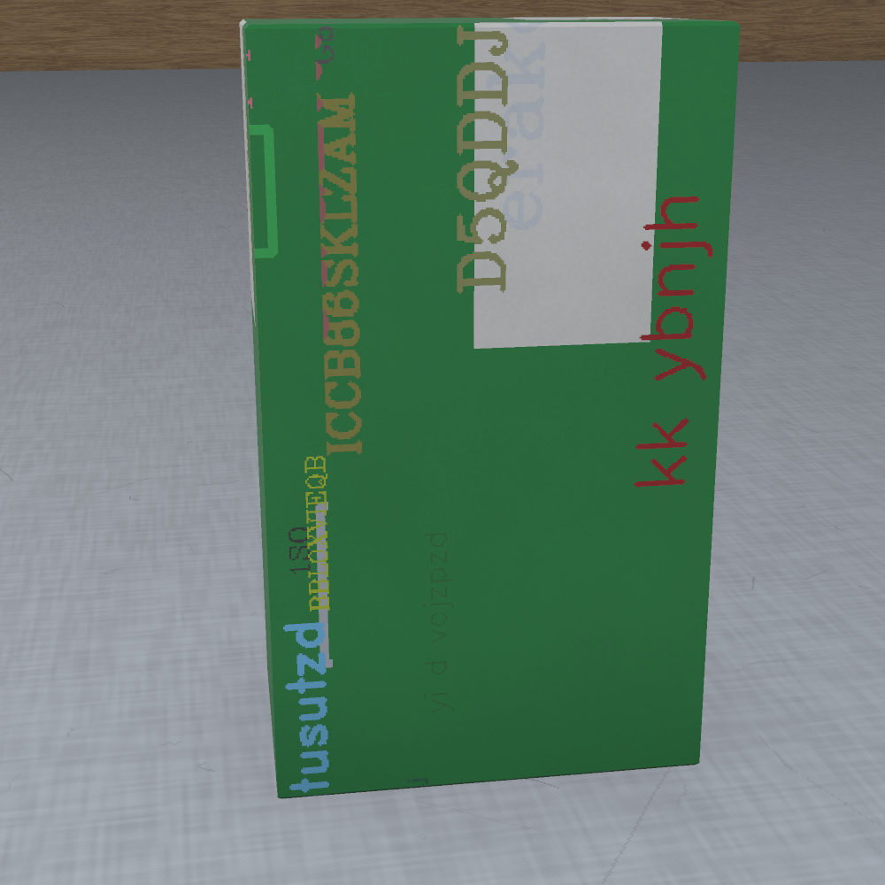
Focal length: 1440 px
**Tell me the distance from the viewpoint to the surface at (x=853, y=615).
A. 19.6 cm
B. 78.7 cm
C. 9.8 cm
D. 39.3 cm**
D

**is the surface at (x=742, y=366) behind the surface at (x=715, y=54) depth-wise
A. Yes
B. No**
A

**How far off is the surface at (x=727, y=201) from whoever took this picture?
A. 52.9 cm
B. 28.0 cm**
B

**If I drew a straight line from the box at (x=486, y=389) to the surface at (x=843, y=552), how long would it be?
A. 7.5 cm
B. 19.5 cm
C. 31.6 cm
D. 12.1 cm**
B

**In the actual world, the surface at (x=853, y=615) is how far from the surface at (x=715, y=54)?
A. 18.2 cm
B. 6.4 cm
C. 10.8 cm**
A

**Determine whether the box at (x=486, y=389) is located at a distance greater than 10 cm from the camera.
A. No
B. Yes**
B

